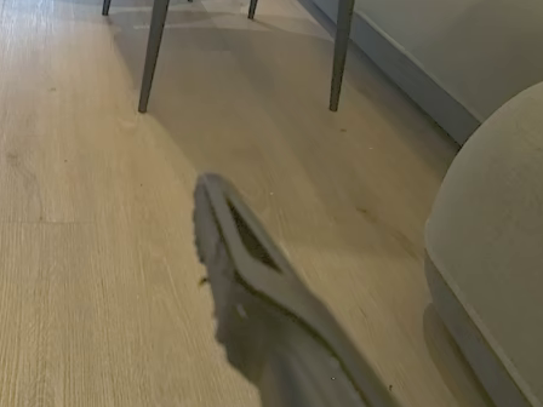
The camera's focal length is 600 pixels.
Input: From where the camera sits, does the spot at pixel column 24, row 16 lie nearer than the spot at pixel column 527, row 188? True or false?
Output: false
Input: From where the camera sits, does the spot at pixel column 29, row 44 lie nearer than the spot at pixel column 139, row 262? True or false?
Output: false
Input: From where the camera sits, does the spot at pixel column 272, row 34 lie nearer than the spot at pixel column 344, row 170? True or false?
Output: false
